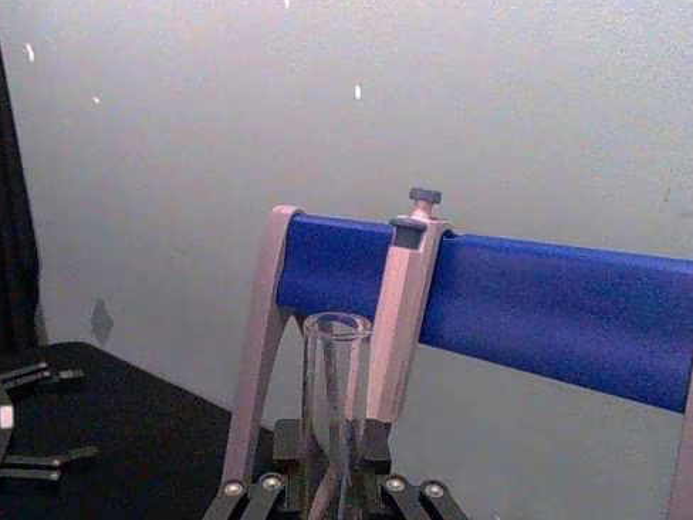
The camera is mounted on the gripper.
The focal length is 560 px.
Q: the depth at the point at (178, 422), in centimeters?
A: 63.0 centimeters
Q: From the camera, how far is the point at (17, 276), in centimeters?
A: 90.5 centimeters
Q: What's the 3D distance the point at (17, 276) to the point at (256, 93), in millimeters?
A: 617 millimeters
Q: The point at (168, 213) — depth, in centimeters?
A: 67.8 centimeters
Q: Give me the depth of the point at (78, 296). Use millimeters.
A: 857 millimeters
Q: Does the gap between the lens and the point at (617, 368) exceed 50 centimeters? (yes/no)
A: no
